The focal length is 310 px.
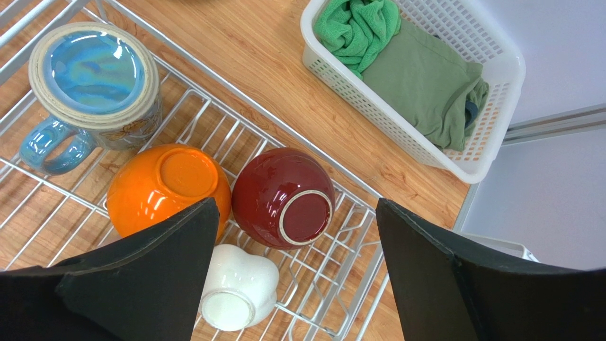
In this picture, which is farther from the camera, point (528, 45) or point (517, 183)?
point (517, 183)

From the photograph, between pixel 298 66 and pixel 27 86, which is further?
pixel 298 66

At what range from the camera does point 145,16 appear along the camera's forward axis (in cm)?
39.0

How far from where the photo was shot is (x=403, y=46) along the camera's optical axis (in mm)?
482

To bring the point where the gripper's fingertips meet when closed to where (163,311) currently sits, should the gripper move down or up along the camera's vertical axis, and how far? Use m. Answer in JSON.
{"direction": "down", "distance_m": 0.026}

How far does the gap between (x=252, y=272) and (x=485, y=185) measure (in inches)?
21.65

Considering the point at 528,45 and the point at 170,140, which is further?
the point at 528,45

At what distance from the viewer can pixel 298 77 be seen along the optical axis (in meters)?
0.465

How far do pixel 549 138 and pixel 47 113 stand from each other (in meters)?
0.799

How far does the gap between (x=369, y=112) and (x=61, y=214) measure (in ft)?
1.362

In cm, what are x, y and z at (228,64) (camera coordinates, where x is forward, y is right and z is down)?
(42.6, -9.8, -14.7)

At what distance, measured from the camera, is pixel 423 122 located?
1.599 ft

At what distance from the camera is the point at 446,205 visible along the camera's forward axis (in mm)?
553

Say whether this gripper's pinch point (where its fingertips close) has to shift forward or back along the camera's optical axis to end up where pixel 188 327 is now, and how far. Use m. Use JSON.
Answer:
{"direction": "back", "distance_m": 0.038}

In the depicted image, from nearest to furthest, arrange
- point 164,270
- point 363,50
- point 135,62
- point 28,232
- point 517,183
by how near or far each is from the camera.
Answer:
1. point 164,270
2. point 135,62
3. point 28,232
4. point 363,50
5. point 517,183

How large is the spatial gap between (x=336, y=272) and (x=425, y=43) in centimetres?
39.6

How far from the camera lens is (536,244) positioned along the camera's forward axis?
48.6 cm

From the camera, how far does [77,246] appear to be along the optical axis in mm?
341

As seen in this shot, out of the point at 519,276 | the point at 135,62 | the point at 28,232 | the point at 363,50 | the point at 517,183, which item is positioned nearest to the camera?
the point at 519,276

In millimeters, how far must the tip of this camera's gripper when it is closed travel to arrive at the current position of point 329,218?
172

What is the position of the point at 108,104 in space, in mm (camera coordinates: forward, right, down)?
(226, -142, -48)

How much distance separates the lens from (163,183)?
0.838ft

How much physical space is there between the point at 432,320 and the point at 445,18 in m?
0.548

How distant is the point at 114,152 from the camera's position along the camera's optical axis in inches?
14.30

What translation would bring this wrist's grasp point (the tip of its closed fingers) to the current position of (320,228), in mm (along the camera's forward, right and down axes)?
(164, 22, 43)

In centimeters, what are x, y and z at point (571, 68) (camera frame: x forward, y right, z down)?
(48.7, 43.9, -16.2)

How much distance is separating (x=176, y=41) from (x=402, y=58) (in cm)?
33.6
